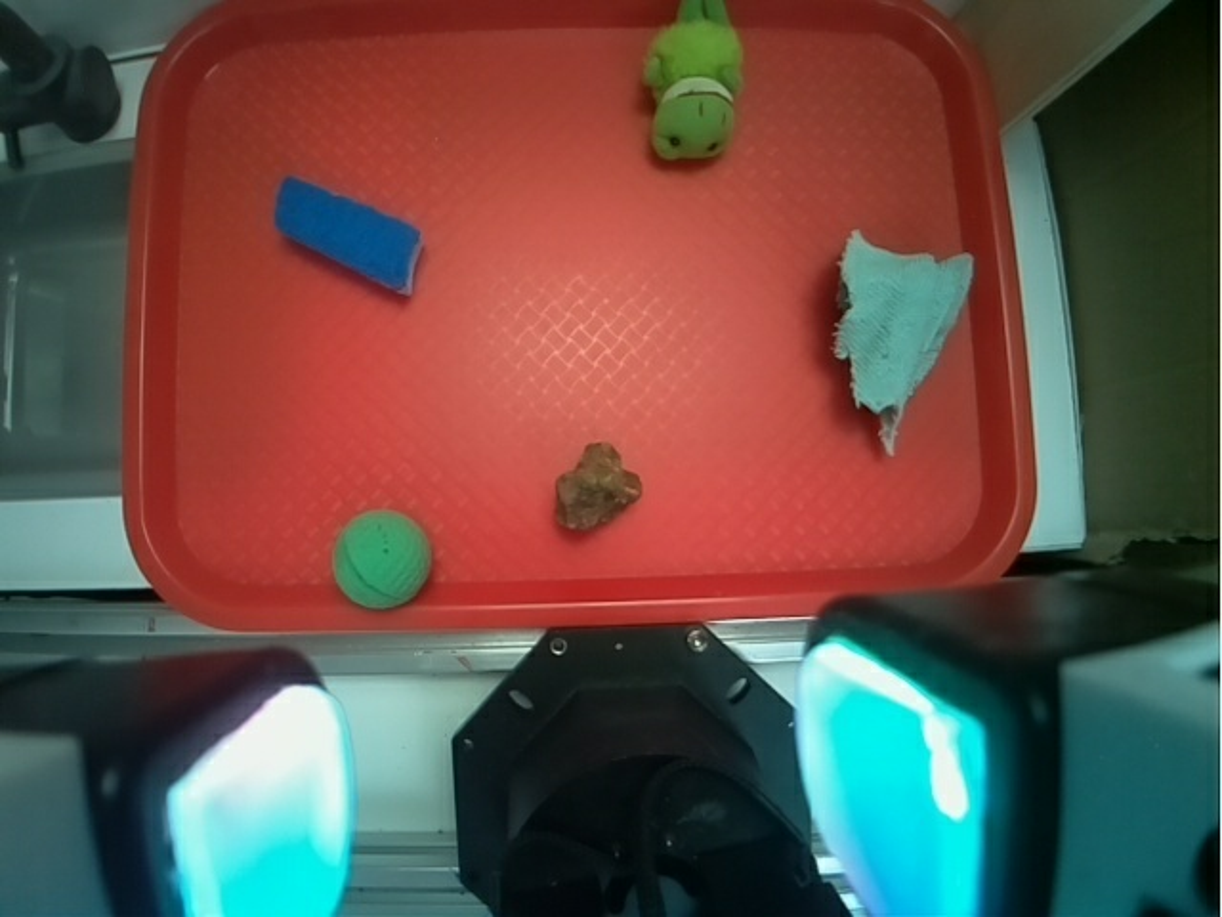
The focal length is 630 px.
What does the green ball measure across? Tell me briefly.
Best guess: 4 cm.
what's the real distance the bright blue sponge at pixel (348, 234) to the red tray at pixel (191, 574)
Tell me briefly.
It comes to 17 cm.
